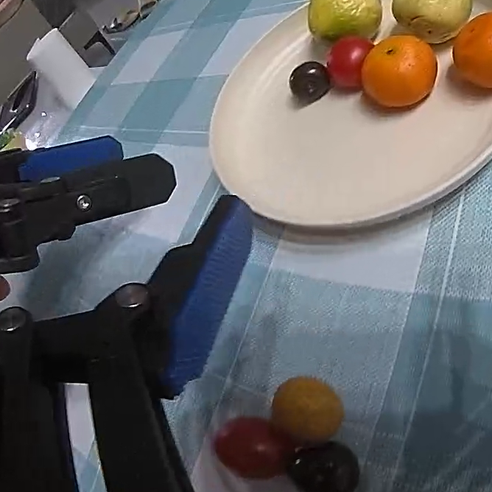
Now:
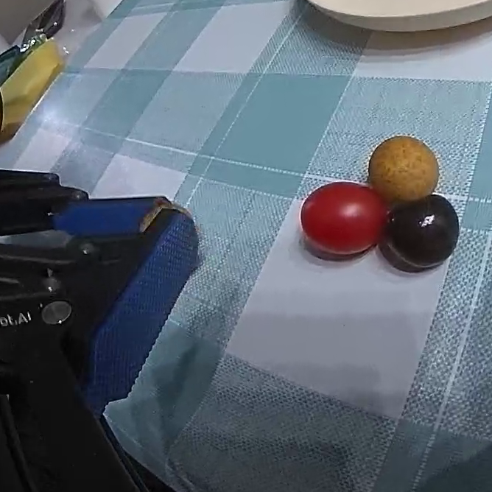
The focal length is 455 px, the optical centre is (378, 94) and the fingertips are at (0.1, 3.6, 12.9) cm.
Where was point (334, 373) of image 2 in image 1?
out of view
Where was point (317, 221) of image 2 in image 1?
[228, 454]
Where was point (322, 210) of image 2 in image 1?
[232, 444]
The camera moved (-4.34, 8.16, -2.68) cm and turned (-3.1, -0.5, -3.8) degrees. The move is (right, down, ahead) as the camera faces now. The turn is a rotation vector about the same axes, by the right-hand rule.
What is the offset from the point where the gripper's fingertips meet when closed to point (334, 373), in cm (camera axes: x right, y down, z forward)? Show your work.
Same point in image 1: out of view, so can't triangulate
Depth ≈ 14.0 cm
Right of the camera ≈ -1.6 cm
Down from the camera ≈ 10.0 cm
Offset = (right, down, depth) − fingertips = (-1.6, 10.0, 14.0) − (0.1, 3.6, 12.9) = (-1.7, 6.4, 1.1) cm
Between the fingers? no
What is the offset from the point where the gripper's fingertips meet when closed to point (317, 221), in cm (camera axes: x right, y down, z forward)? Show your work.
Same point in image 1: (228, 454)
Lens distortion: too large to triangulate
Depth ≈ 15.9 cm
Right of the camera ≈ -2.2 cm
Down from the camera ≈ 4.6 cm
Offset = (right, down, depth) − fingertips = (-2.2, 4.6, 15.9) − (0.1, 3.6, 12.9) = (-2.3, 1.0, 3.0) cm
Between the fingers? no
